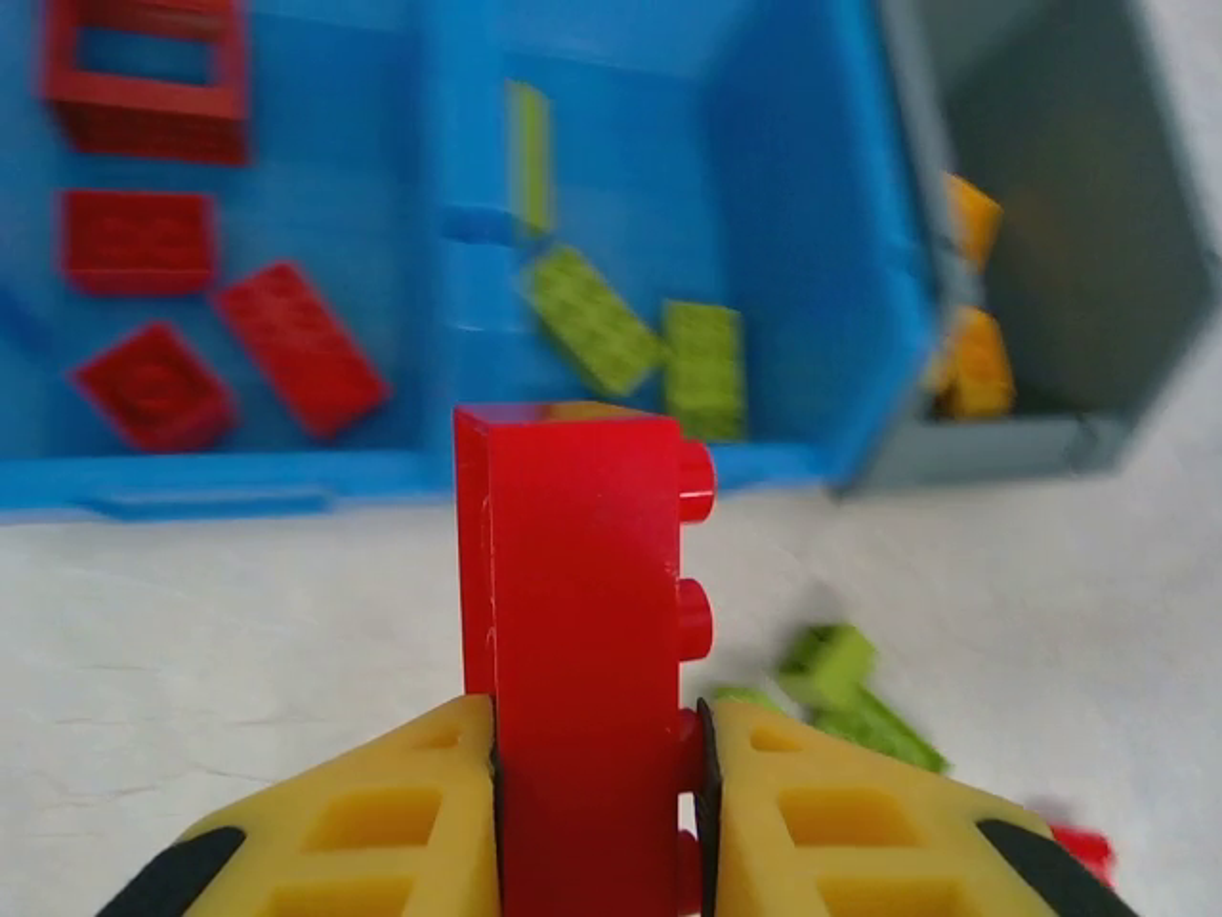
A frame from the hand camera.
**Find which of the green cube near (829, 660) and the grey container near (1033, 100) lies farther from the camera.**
The grey container

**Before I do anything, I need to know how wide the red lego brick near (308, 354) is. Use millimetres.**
33 millimetres

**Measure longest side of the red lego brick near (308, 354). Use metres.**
0.065 metres

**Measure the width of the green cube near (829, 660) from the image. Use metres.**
0.033 metres

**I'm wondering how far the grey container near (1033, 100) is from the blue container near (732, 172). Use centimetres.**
16.3 centimetres

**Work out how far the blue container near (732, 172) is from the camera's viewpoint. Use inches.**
14.1 inches

